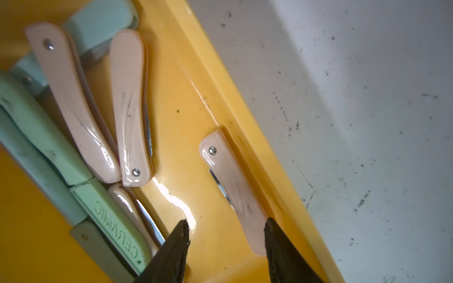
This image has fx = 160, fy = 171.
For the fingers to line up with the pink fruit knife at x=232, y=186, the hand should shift 0.2in right.
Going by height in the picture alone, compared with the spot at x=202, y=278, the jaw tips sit higher.
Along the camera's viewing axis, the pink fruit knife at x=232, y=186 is 4.6in out.
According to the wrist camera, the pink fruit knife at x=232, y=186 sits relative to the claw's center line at 0.3in up.
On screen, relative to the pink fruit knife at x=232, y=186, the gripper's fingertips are lower.
